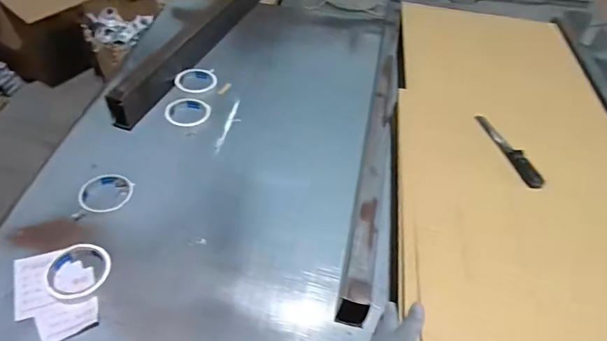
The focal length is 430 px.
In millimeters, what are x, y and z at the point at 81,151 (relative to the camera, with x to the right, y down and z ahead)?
(-432, -36, 827)

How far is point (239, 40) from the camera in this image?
3.867ft

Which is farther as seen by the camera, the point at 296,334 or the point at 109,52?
the point at 109,52

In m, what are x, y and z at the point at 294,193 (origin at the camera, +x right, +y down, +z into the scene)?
(-0.018, 0.045, 0.813)

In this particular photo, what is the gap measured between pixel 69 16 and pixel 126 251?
76.09 inches

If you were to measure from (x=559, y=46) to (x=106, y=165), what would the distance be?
1058mm

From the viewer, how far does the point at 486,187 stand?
2.394 ft

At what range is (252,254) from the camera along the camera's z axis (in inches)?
28.16

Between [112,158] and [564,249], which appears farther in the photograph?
[112,158]

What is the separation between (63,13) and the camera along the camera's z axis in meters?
2.08

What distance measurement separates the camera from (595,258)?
0.65 meters

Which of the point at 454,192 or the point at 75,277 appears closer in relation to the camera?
the point at 75,277

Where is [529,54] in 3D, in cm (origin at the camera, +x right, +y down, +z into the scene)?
(53.7, -27.7, 101.4)

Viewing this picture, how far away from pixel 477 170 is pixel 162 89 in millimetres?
685

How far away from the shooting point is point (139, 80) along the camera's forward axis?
88.0cm

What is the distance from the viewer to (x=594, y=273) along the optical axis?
2.074 ft

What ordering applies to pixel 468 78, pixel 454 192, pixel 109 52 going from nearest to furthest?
1. pixel 454 192
2. pixel 468 78
3. pixel 109 52

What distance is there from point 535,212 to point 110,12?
2.44 metres

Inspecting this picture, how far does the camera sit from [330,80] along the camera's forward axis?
1069 millimetres

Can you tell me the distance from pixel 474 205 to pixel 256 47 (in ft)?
2.42

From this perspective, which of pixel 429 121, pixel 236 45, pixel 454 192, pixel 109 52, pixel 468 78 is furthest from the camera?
pixel 109 52

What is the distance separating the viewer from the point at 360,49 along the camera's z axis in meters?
1.17

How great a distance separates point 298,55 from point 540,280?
0.80 meters
